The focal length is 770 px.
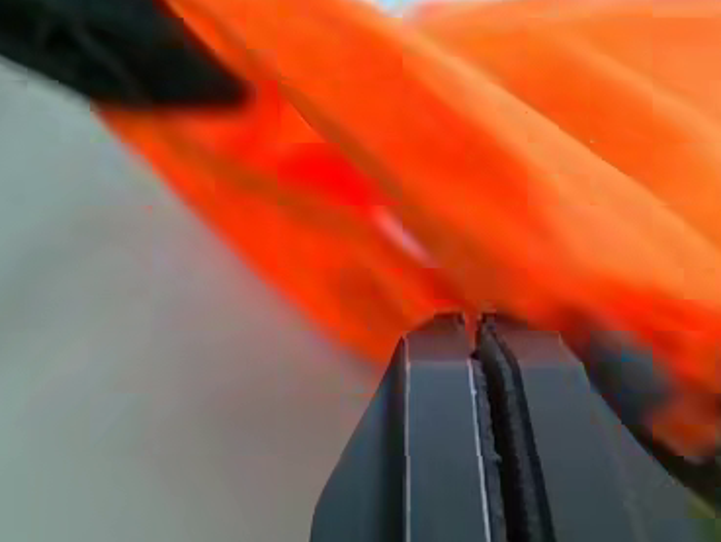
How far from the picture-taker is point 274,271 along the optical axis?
15.9cm

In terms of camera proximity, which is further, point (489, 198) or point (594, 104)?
point (594, 104)

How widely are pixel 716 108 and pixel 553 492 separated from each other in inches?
5.70

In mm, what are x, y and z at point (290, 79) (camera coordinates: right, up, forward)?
(-12, 34, 137)

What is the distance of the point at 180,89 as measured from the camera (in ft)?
0.51

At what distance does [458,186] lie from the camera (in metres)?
0.12

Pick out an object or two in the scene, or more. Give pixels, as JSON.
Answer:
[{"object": "pouch fabric", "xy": [637, 163]}]

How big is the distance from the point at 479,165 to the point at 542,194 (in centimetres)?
1.1

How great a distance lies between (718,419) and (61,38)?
146 mm

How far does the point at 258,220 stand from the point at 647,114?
8.7cm

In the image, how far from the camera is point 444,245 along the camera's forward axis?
120 millimetres

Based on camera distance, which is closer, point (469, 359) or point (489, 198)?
point (469, 359)

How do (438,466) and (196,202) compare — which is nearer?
(438,466)

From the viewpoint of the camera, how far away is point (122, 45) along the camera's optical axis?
0.525 ft

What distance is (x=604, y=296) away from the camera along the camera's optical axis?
0.11 m

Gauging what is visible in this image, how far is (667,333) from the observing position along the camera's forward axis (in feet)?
0.36

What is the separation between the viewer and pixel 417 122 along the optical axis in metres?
0.13

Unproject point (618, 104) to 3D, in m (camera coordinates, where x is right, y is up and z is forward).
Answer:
(0.057, 0.037, 0.168)
